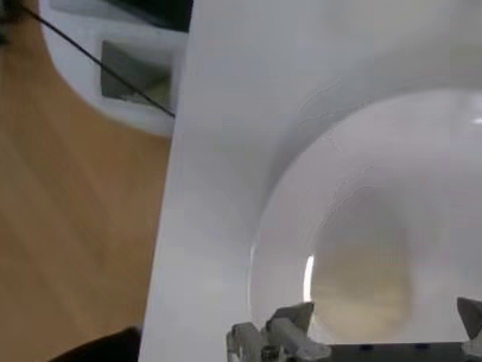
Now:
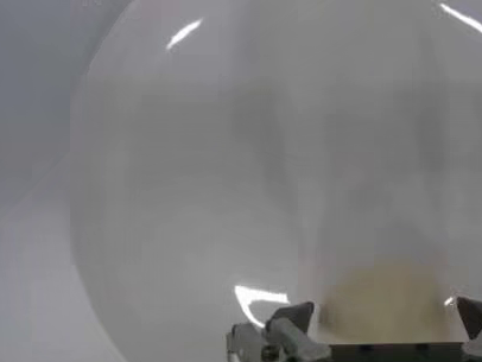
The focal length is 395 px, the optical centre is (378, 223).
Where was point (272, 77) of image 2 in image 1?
[408, 197]
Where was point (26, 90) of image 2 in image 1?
[234, 166]
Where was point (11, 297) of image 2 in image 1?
[191, 305]
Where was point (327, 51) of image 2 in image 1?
[454, 186]
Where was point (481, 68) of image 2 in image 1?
out of view
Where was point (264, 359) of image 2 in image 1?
on the gripper
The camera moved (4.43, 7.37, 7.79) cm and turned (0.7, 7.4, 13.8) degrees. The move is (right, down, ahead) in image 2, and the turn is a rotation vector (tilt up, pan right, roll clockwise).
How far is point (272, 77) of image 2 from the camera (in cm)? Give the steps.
Match in image 1: (408, 197)
Lens distortion: small
Corrected for the turn = (408, 197) rotated by (-0.7, -7.4, -13.8) degrees = (351, 202)
Shift in y = 202 - 77 = 125 px
Pixels from centre = 202 - 223 = -21 px
Depth = (focal length * move down - pixels from centre * move ahead) / shift = (395 * 7.37 - (-21) * 7.79) / 125 = (2911.15 - (-163.59)) / 125 = 3074.74 / 125 = 24.6 cm
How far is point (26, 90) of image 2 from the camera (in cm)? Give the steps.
Match in image 1: (234, 166)
Lens distortion: small
Corrected for the turn = (234, 166) rotated by (-0.7, -7.4, -13.8) degrees = (164, 212)
Shift in x = 164 - 26 = 138 px
Pixels from centre = 164 - 378 = -214 px
Depth = (focal length * move right - pixels from centre * move ahead) / shift = (395 * 4.43 - (-214) * 7.79) / 138 = (1749.85 - (-1667.06)) / 138 = 3416.91 / 138 = 24.8 cm
